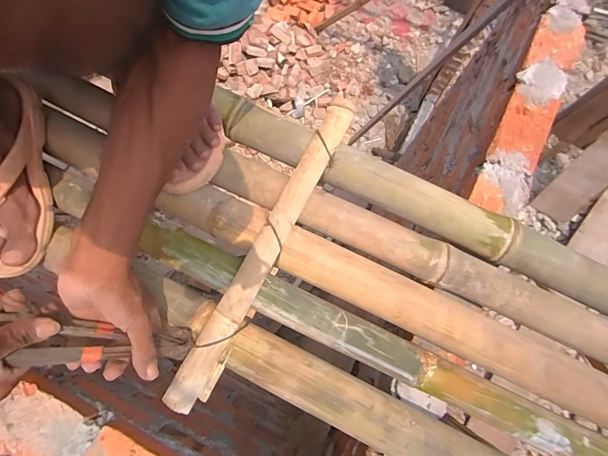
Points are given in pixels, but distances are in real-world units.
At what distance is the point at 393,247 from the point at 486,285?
13.2 cm

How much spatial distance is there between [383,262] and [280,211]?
16.1 centimetres

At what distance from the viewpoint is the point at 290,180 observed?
0.440 meters

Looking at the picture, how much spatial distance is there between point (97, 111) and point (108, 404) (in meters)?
0.441

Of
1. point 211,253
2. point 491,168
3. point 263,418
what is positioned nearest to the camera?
point 211,253

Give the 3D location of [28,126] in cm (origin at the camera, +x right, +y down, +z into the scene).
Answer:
(-35.7, -13.2, 42.0)

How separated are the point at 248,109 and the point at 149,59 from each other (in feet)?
0.592

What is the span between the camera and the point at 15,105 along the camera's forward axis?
1.364ft

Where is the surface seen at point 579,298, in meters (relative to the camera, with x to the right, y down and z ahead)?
(0.388, 0.099, 0.457)

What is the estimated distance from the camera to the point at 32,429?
1.441 ft

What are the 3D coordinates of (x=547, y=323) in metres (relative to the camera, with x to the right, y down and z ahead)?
(0.321, 0.126, 0.428)

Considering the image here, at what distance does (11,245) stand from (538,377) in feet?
2.150

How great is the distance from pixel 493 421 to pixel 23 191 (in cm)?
64.7

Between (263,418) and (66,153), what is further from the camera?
(263,418)

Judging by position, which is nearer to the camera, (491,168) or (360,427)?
(360,427)

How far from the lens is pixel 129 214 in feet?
1.012

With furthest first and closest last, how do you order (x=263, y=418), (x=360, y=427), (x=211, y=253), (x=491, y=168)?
(x=263, y=418) > (x=491, y=168) > (x=211, y=253) > (x=360, y=427)

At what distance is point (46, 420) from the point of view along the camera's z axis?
443mm

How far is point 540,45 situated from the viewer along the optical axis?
601mm

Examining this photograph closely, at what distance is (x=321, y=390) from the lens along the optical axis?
0.392m

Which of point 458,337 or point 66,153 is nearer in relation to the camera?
point 458,337

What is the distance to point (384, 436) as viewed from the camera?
37.9cm

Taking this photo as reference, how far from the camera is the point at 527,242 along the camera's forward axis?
0.442 metres
